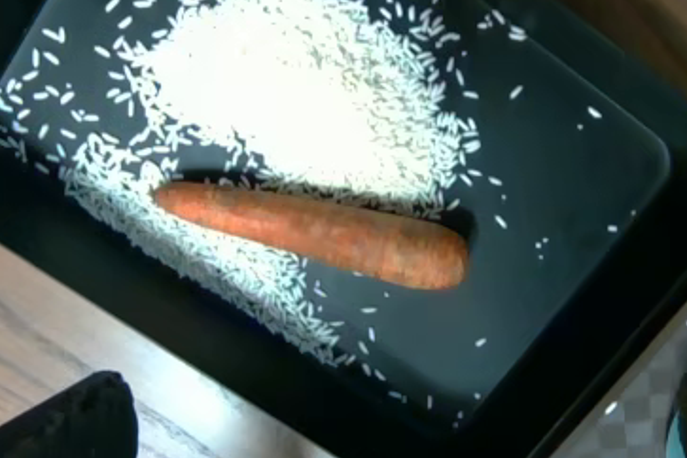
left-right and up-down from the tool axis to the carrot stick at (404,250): 0.1 cm to the right, 5.6 cm down
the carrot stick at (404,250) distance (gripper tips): 14.4 cm
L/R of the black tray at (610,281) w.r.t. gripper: Right
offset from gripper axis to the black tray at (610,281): 8.8 cm to the right, 7.8 cm down
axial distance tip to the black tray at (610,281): 14.4 cm
